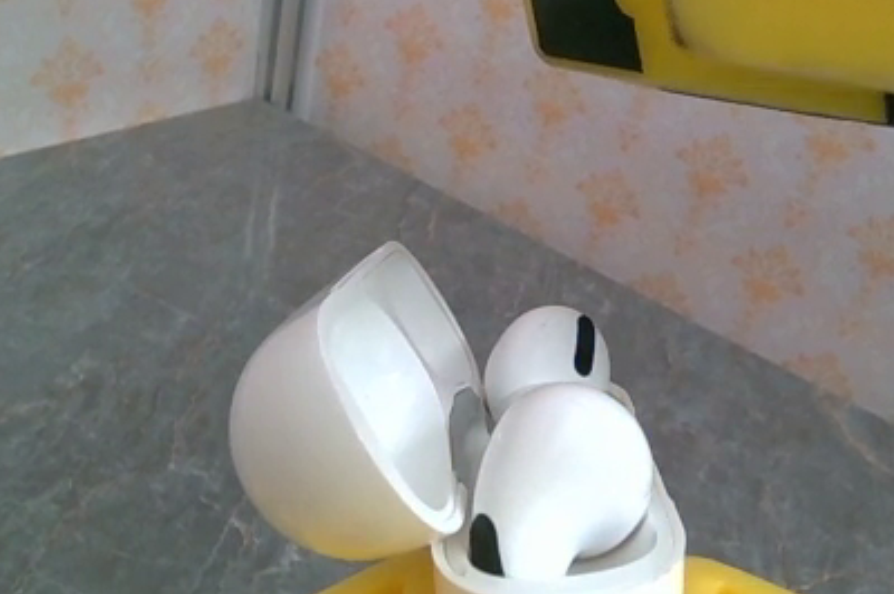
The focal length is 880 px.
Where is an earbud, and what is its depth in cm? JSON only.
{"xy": [566, 470], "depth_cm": 6.9}
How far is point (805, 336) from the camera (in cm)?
68.4
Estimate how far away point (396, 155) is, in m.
0.807
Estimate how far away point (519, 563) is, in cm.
6.7
